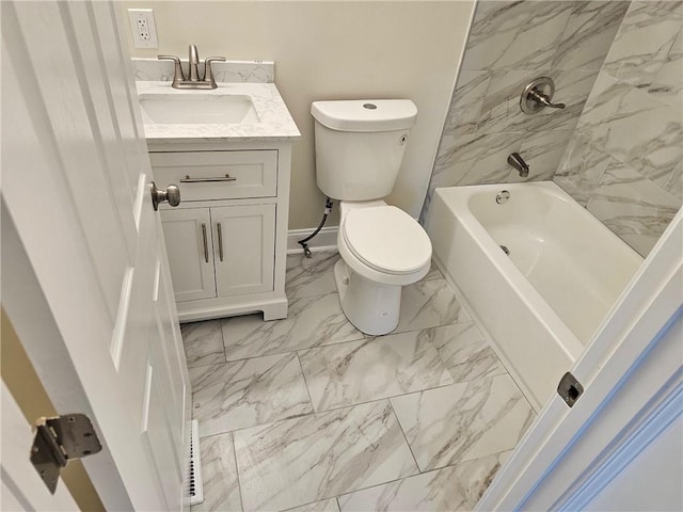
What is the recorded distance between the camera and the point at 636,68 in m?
1.92

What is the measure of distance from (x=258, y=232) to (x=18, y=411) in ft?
4.27

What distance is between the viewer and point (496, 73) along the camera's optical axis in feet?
6.43

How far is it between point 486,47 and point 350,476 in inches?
66.9

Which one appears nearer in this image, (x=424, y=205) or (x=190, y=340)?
(x=190, y=340)

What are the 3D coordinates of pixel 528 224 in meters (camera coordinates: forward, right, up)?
(2.41, 0.99, 0.17)

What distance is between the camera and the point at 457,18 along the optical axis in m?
1.78

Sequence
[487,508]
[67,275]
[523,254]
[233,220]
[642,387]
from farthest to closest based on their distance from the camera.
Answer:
[523,254] > [233,220] > [487,508] > [642,387] > [67,275]

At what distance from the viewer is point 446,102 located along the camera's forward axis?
2014mm

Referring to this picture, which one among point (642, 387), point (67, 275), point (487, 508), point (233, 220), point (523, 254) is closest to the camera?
point (67, 275)

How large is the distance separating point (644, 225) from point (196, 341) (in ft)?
6.37

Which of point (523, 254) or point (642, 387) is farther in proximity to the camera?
point (523, 254)

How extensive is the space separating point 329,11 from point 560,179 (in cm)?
148

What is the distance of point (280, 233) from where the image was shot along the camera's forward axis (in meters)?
1.69

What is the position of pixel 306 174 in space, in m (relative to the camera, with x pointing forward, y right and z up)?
(2.04, -0.15, 0.36)

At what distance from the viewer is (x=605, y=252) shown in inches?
82.4

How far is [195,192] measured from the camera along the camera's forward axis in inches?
58.8

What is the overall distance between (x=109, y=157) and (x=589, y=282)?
212cm

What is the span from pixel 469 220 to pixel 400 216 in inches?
15.5

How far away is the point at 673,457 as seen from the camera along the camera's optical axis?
0.61 metres

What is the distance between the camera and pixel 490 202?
7.61ft

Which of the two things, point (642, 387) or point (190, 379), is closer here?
point (642, 387)

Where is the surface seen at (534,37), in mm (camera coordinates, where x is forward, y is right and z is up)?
(1903, 803, 909)
